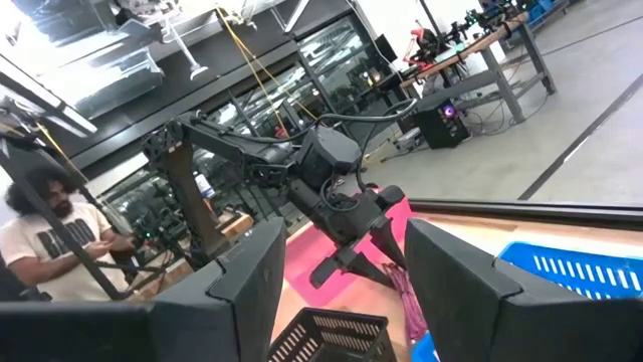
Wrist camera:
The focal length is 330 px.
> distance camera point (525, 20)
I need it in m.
2.96 m
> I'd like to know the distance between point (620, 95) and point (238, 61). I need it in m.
4.24 m
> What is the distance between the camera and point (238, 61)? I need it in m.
4.72 m
